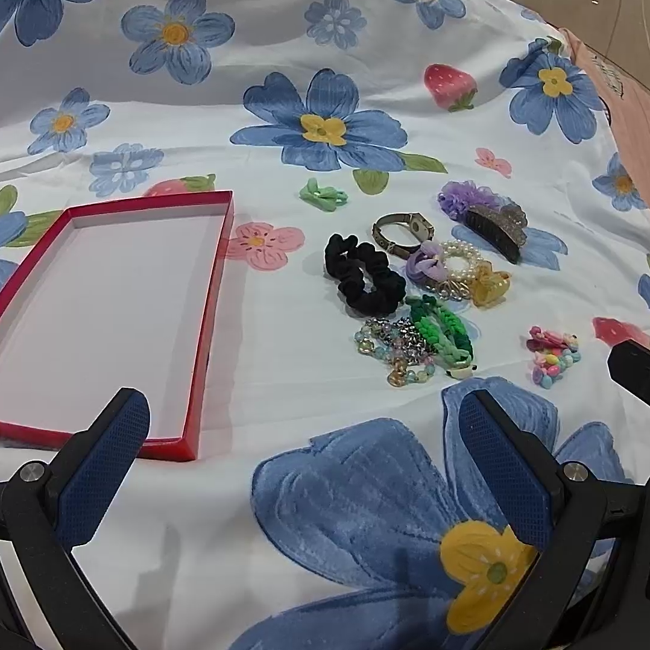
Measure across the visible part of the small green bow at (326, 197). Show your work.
Actual size ≈ 5.1 cm
Endpoints: (302, 187), (343, 205)
Apparent size = √((343 - 302)² + (205 - 187)²) = 45 px
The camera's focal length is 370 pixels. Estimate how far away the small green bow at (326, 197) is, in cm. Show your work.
Distance = focal length × actual size / apparent size = 370 × 5.1 / 45 = 41.9 cm
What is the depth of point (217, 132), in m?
0.527
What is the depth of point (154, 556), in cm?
13.4
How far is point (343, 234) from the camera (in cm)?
38.2
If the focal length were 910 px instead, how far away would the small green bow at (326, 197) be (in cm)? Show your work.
Distance = focal length × actual size / apparent size = 910 × 5.1 / 45 = 103.1 cm
